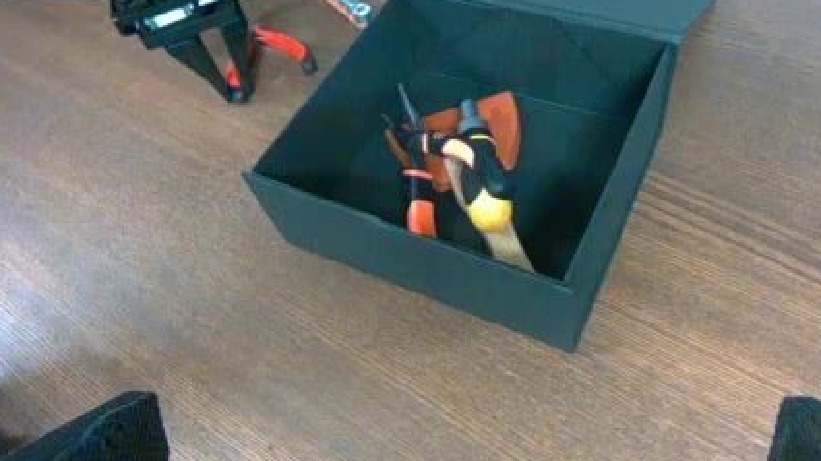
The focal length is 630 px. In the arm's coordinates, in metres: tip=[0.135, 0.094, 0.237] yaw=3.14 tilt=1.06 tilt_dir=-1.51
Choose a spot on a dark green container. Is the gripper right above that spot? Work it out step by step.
Dark green container: at (547, 22)
Going straight down, the gripper lands: below the picture
Offset right in the picture ≈ 0.030 m
Offset up in the picture ≈ 0.308 m
Picture right, in the arm's axes = (cos(yaw), sin(yaw)) = (cos(3.14), sin(3.14)) = (-1.000, 0.002)
Picture up, in the arm's axes = (-sin(yaw), cos(yaw)) = (-0.002, -1.000)
Move = offset right × picture right + offset up × picture up = 0.030 × (-1.000, 0.002) + 0.308 × (-0.002, -1.000) = (-0.031, -0.308) m
New position = tip + move = (0.135, 0.094) + (-0.031, -0.308) = (0.104, -0.214) m
Length of the move = √((-0.031)² + (-0.308)²) = 0.310 m
Lined up (within 0.02 m)? 0.310 ≥ 0.02, so no
